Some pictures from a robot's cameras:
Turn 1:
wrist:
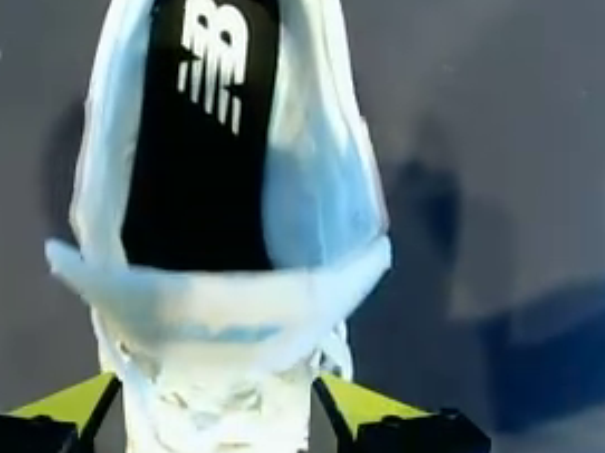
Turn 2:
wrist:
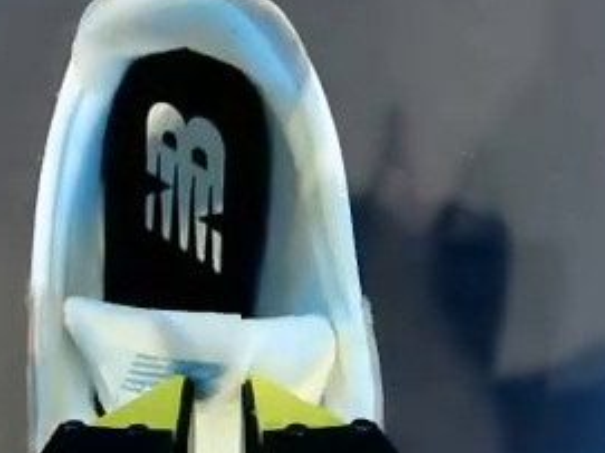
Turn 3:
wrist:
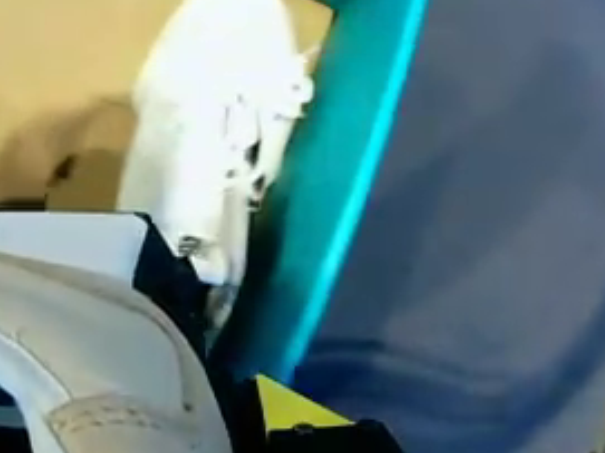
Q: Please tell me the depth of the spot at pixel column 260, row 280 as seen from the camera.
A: 12.0 inches
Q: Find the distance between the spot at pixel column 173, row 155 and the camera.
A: 9.4 inches
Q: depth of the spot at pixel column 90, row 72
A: 11.9 inches
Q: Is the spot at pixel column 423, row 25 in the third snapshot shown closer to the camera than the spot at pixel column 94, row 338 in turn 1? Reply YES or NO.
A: NO
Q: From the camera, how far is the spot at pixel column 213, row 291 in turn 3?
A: 10.0 inches
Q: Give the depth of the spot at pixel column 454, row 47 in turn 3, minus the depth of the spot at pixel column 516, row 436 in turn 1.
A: 5.1 inches
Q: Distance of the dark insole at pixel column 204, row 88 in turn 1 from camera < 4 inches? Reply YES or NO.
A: NO
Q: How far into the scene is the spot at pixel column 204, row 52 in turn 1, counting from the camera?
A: 7.3 inches
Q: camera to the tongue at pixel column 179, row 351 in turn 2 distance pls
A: 4.4 inches
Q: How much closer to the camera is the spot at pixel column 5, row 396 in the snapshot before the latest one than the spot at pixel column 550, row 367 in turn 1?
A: 3.4 inches
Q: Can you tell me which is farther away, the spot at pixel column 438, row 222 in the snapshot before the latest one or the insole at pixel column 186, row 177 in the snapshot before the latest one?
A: The spot at pixel column 438, row 222 in the snapshot before the latest one
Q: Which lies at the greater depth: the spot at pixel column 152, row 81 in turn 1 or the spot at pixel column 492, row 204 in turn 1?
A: The spot at pixel column 492, row 204 in turn 1
